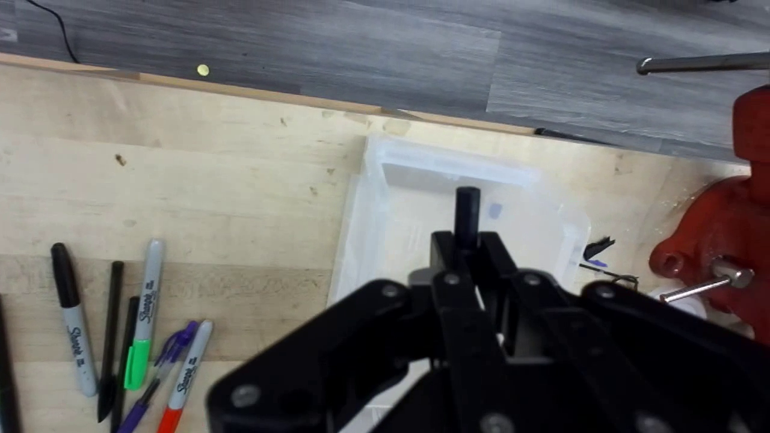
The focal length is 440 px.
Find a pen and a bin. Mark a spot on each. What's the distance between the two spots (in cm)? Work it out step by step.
Pen: pixel (467, 207), depth: about 17.2 cm
Bin: pixel (415, 207), depth: about 38.6 cm
Gap across the image: about 0.8 cm
Depth gap = 38.6 - 17.2 = 21.4 cm
Straight-line distance = sqrt(gap across the image^2 + depth gap^2) = sqrt(0.8^2 + 21.4^2) = 21.4 cm
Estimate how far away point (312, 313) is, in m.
0.398
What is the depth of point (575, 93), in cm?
143.6
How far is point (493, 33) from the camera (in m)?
1.322
